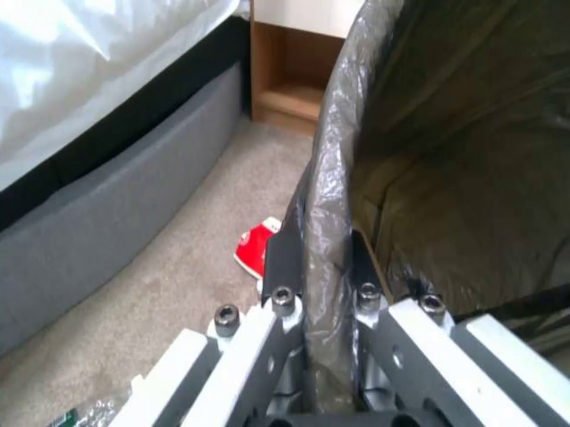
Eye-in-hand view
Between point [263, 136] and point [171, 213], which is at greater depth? Point [263, 136].
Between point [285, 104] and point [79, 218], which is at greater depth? Point [285, 104].
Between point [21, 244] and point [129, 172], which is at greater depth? Point [129, 172].
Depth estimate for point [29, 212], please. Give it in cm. 47.8 centimeters.
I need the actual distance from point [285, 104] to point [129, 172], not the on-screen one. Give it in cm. 65.1 centimeters.
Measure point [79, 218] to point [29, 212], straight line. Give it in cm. 7.4 centimeters.
